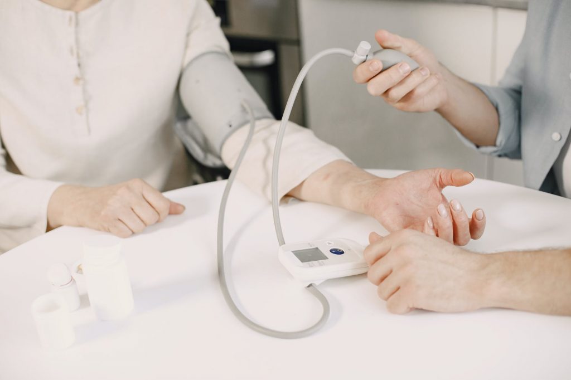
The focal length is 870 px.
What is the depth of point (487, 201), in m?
1.16
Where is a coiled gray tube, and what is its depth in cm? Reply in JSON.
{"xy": [223, 267], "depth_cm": 103.6}
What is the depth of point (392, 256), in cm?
96.1
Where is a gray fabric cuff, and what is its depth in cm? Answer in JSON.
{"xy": [506, 122], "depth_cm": 136.0}
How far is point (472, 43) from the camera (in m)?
1.83
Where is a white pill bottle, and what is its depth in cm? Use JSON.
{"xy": [107, 277], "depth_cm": 94.1}
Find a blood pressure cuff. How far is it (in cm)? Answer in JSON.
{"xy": [215, 102], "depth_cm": 135.5}
